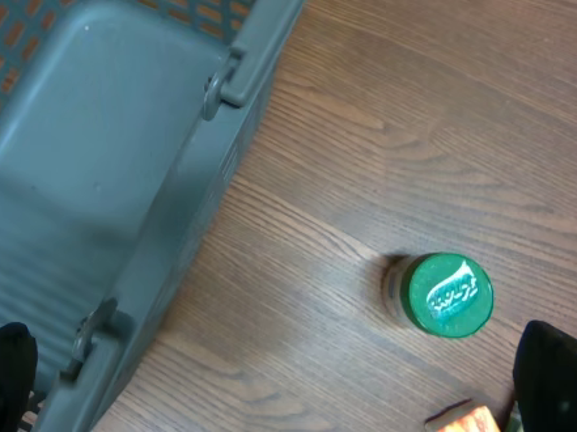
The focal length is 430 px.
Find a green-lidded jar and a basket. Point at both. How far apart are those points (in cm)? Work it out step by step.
Green-lidded jar: pixel (436, 283), depth ≈ 32.6 cm
Basket: pixel (58, 83), depth ≈ 44.2 cm
Offset in the image plane ≈ 39.4 cm
Depth offset = 44.2 - 32.6 = 11.6 cm
Total distance = sqrt(offset in the image plane^2 + depth offset^2) = sqrt(39.4^2 + 11.6^2) = 41.1 cm
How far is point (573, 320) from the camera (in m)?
0.40
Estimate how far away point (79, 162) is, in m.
0.43
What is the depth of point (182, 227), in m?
0.15
